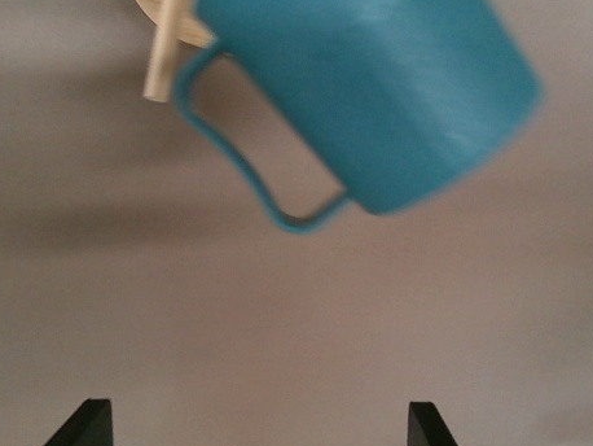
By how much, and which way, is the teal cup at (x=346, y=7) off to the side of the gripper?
right by 2.5 cm

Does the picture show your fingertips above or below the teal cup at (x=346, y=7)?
below

